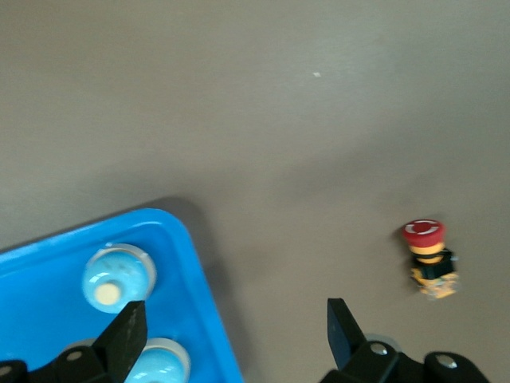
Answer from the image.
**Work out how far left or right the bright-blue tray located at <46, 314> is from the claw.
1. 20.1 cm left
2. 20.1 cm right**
1

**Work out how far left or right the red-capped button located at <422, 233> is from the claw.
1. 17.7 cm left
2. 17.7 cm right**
2

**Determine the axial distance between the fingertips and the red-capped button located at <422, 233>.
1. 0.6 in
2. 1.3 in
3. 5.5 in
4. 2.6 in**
3

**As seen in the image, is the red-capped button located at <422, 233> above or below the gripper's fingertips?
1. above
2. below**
1

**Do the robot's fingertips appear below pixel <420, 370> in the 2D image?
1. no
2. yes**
1

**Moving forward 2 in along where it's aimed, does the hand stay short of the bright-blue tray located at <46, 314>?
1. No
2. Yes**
2

